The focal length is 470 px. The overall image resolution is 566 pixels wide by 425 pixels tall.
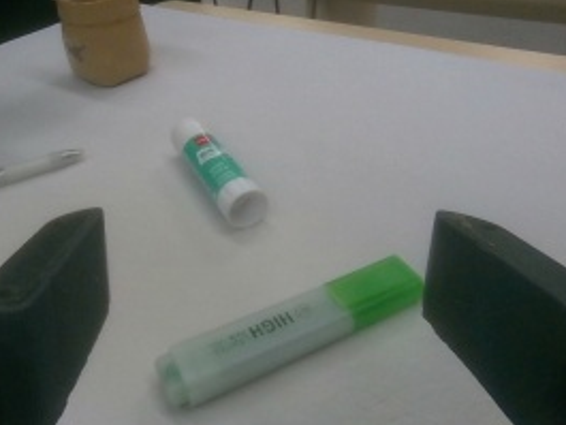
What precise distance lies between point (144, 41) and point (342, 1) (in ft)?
5.30

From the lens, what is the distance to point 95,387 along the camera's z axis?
186mm

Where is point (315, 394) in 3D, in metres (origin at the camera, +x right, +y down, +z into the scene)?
(0.012, 0.072, 0.188)

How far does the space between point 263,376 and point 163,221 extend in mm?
117

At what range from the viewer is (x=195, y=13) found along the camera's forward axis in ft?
1.90

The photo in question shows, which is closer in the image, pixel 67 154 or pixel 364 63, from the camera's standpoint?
pixel 67 154

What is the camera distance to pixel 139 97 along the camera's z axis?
0.40 metres

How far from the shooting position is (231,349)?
0.18 meters

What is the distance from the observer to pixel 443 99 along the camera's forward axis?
15.13 inches

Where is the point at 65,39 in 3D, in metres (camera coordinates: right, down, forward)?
(-0.199, -0.158, 0.399)

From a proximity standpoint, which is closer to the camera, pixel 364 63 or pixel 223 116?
pixel 223 116

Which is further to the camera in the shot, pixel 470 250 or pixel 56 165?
pixel 56 165

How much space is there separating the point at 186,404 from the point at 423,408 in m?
0.09

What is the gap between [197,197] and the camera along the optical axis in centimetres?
28.6

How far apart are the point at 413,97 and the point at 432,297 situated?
0.32 metres

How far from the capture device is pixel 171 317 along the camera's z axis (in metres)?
0.21

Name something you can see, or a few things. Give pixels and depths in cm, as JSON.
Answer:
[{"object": "tan cup", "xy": [103, 30], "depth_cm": 38.4}, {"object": "green highlighter", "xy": [289, 329], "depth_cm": 19.2}]

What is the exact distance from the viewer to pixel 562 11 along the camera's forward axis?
154.9 centimetres
